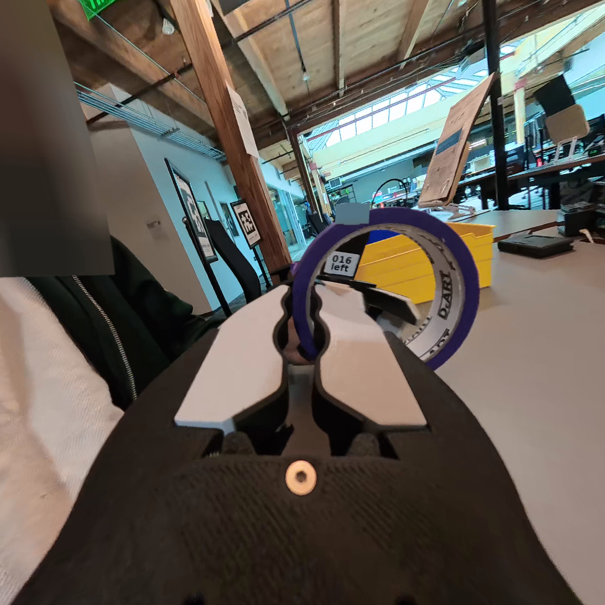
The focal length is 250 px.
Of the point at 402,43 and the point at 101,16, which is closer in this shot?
the point at 101,16

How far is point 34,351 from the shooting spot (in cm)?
23.9

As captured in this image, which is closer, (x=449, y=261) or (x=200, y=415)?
(x=200, y=415)

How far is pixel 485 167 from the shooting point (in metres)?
4.53

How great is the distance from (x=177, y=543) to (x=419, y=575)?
0.04 meters

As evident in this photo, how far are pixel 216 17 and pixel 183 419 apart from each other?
424.6 centimetres

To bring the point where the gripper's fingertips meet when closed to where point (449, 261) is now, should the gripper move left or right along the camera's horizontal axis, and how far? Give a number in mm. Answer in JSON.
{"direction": "right", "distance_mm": 76}

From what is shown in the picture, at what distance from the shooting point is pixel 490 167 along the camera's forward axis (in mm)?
4477

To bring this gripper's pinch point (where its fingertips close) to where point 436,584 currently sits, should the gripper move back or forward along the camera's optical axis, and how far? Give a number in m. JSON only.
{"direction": "back", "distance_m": 0.107}

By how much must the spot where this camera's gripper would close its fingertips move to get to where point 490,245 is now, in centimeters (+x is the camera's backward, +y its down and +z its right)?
(-26.3, -8.5, 30.3)

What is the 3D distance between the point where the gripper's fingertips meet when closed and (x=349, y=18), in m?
5.32

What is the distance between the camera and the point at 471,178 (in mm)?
3554

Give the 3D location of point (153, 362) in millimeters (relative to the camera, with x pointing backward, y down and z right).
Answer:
(-333, 79, -195)

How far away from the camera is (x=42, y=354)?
242 mm

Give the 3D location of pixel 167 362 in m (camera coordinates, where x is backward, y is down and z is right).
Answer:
(-0.361, 0.086, -0.192)

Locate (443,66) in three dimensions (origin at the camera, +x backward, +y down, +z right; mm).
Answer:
(-4791, -4463, 2667)

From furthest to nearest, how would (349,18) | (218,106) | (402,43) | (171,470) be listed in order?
(402,43) → (349,18) → (218,106) → (171,470)

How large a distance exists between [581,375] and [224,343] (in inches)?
12.23

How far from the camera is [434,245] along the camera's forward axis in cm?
13.3

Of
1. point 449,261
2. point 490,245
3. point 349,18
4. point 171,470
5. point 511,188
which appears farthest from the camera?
point 349,18

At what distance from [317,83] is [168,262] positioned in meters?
4.42

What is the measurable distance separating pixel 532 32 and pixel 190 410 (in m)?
7.61

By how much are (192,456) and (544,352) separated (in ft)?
1.13

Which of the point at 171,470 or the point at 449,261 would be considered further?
the point at 449,261

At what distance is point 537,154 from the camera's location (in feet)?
10.39

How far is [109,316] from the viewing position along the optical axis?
31.6 centimetres

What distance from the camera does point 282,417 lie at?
0.255ft
